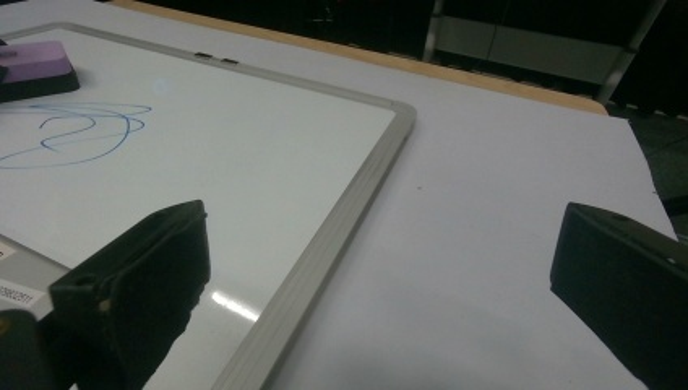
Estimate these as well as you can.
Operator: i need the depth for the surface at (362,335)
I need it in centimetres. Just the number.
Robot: 16.1
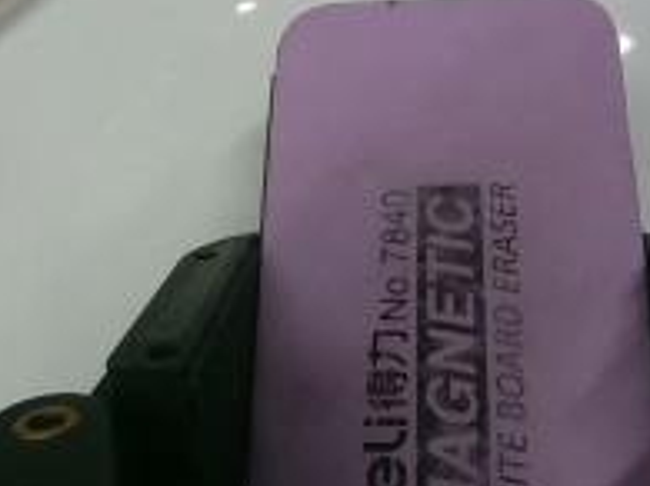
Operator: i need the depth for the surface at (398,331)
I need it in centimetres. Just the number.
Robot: 8.1
